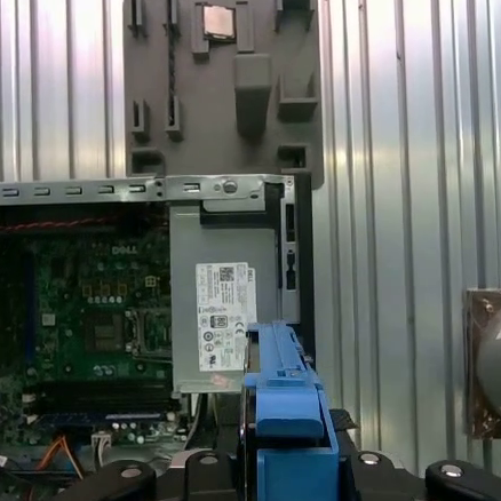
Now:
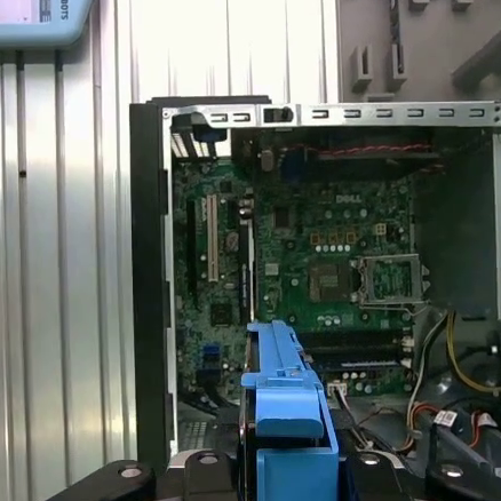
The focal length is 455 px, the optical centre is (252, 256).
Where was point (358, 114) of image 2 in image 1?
[16, 193]
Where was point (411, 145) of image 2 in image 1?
[84, 219]
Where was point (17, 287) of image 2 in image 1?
out of view
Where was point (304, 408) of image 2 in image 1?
moved
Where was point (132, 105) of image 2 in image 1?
out of view
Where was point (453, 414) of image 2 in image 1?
hidden
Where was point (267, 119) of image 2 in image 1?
out of view
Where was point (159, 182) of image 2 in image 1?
out of view
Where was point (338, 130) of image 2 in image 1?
[3, 208]
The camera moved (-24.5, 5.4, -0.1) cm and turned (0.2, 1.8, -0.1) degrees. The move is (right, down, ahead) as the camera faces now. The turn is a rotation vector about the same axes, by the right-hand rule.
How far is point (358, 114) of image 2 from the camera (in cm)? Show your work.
Match in image 1: (16, 193)
Lens distortion: small
Without the rotation = (16, 193) rotated by (-0.2, -1.8, 0.1) degrees = (-2, 193)
Disparity in x = -2 − 358 = -360 px
Pixels from centre = -2 − 252 = -254 px
Depth = (focal length × move right − pixels from centre × move ahead) / disparity = (455 × (-24.5) − (-254) × (-0.1)) / (-360) = (-11147.5 − 25.4) / (-360) = -11172.9 / (-360) = 31.0 cm
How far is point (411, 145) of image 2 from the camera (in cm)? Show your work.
Match in image 1: (84, 219)
Lens distortion: small
Without the rotation = (84, 219) rotated by (-0.2, -1.8, 0.1) degrees = (68, 220)
Disparity in x = 68 − 411 = -343 px
Pixels from centre = 68 − 252 = -184 px
Depth = (focal length × move right − pixels from centre × move ahead) / disparity = (455 × (-24.5) − (-184) × (-0.1)) / (-343) = (-11147.5 − 18.4) / (-343) = -11165.9 / (-343) = 32.6 cm
